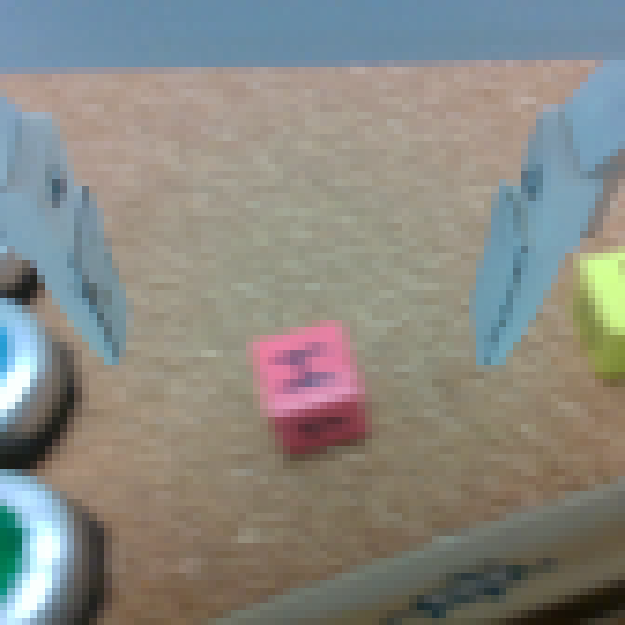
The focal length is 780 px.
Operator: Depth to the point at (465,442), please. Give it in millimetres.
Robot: Roughly 310 millimetres.
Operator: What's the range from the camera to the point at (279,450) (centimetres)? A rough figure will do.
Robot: Roughly 32 centimetres.
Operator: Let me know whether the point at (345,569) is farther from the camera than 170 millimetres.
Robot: Yes.
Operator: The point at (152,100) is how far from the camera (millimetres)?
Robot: Roughly 437 millimetres.
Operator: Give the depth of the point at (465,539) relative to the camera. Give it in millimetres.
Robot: Roughly 289 millimetres.
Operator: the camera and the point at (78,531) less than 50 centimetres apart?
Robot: Yes.
